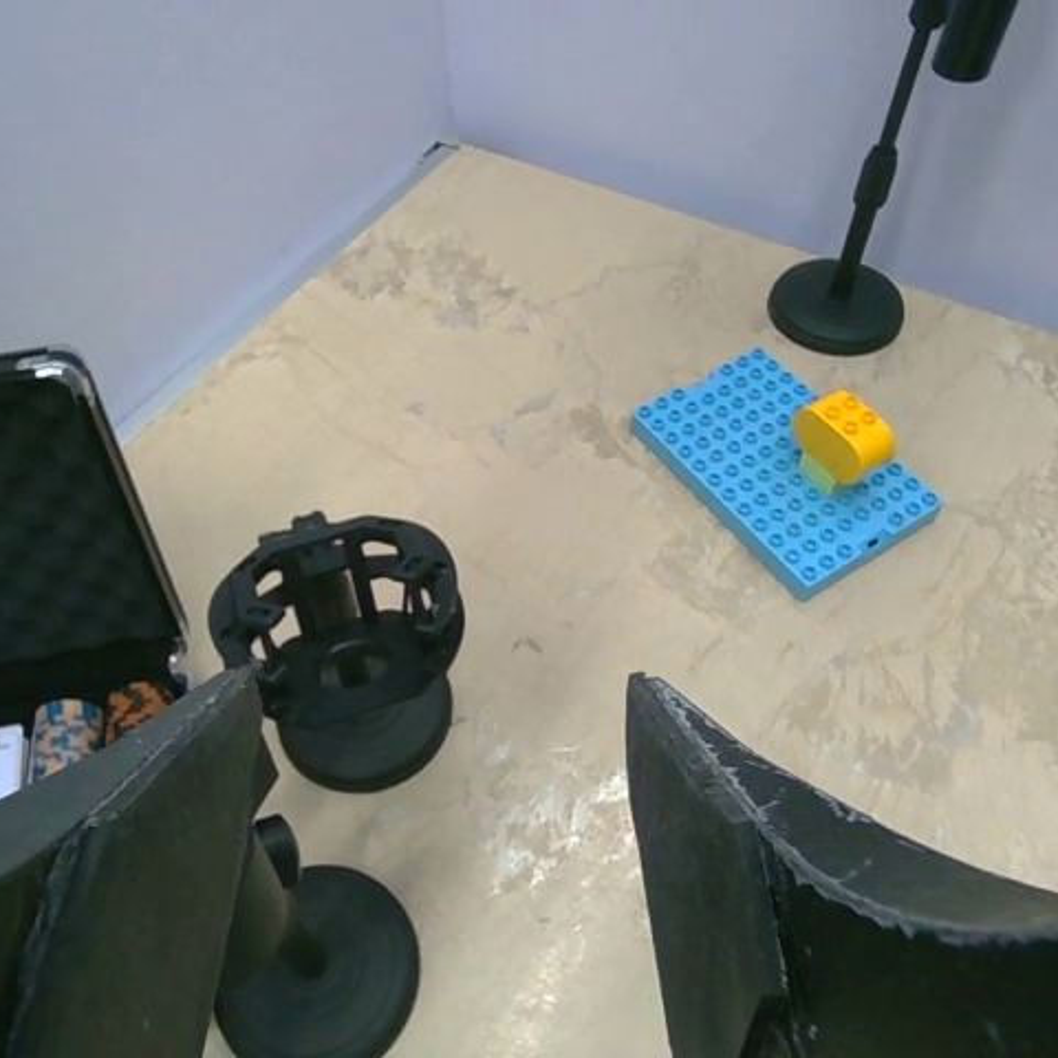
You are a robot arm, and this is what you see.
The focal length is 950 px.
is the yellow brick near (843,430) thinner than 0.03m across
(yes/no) no
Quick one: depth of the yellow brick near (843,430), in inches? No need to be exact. Looks like 25in.
